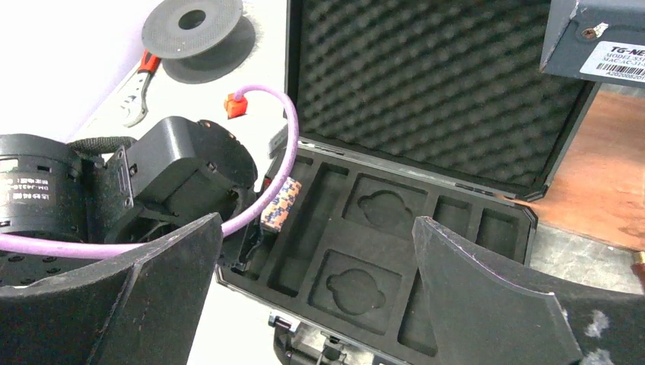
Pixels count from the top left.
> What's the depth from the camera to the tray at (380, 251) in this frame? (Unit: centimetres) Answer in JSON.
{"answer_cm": 37.8}
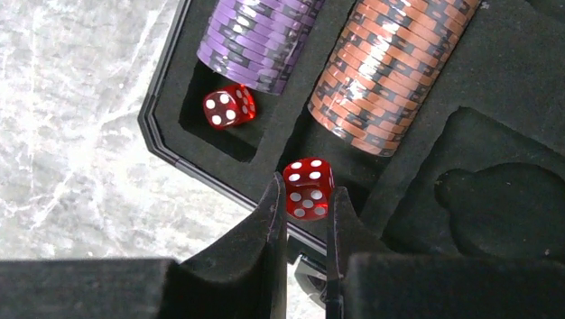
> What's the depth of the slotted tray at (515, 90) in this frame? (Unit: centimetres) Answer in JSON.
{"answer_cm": 13.1}
